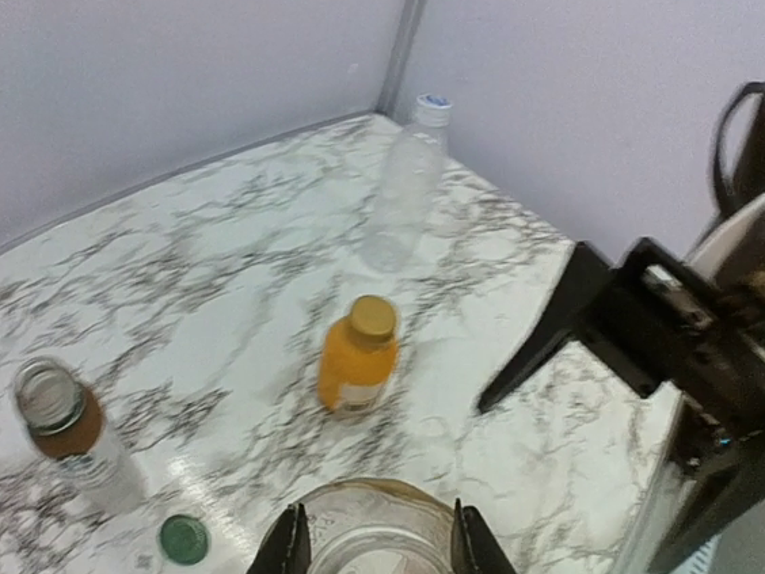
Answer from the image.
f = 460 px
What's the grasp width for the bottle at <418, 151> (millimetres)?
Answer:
The true width of the bottle at <418, 151> is 56 mm.
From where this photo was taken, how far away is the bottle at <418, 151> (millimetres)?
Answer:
The bottle at <418, 151> lies at roughly 436 mm from the camera.
